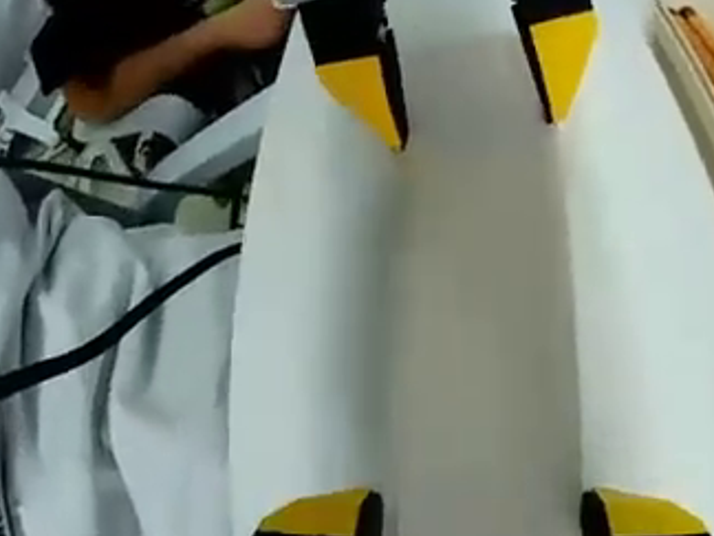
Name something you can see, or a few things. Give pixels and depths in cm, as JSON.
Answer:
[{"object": "lid", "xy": [481, 376], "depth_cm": 13.0}]

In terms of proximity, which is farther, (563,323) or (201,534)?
(201,534)

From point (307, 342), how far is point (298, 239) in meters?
0.044

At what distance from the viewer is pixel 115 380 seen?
180 mm

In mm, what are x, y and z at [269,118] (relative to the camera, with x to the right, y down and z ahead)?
(-48, -76, 231)

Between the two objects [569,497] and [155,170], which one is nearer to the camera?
[569,497]

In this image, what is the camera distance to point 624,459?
106mm

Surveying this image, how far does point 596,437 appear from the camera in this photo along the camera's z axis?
112 mm

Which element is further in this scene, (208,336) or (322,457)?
(208,336)

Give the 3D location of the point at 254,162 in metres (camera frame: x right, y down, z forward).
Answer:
(-0.090, -0.088, 0.382)

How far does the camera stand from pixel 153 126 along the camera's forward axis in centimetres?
48.5

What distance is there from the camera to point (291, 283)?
0.179 metres

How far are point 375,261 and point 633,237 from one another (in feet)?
0.294

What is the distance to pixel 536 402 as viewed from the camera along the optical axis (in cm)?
12.0

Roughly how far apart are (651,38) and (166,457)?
0.276 meters

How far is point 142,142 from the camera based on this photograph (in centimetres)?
49.5

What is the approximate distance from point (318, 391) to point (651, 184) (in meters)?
0.136

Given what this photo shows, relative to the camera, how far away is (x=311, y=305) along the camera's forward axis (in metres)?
0.171
